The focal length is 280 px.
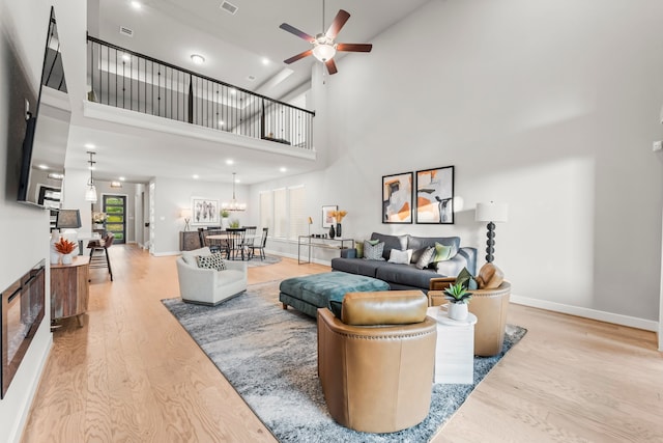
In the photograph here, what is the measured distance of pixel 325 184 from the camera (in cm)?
755

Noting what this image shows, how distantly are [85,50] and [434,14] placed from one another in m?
5.42

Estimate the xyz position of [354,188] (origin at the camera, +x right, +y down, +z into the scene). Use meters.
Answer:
(0.55, -0.78, 6.70)

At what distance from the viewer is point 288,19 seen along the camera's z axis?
5.63m

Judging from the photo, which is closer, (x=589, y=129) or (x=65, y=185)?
(x=589, y=129)

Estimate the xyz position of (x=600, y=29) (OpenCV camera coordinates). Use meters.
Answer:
(3.32, -2.37, 3.51)

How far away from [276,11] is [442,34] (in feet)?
10.3

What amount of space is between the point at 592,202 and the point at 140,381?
5.10m

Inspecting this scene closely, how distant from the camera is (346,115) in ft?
22.7

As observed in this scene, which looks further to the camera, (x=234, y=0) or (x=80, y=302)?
(x=234, y=0)

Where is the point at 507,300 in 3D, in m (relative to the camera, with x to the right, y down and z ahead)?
(1.60, 0.72, 2.59)

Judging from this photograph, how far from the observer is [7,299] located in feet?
4.62

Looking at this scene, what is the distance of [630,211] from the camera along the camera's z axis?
130 inches

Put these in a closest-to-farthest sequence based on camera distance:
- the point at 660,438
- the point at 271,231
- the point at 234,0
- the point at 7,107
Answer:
the point at 7,107 < the point at 660,438 < the point at 234,0 < the point at 271,231

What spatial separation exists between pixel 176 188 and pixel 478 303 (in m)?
9.44

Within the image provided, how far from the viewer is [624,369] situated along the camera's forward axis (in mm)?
2379

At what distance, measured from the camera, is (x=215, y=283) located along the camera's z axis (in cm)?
385

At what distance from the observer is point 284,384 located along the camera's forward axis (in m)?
2.11

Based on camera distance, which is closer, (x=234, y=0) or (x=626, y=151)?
(x=626, y=151)

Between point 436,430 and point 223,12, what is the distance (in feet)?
23.1

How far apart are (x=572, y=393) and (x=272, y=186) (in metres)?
8.96

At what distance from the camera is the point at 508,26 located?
14.0ft

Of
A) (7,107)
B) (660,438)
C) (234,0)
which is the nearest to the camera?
(7,107)
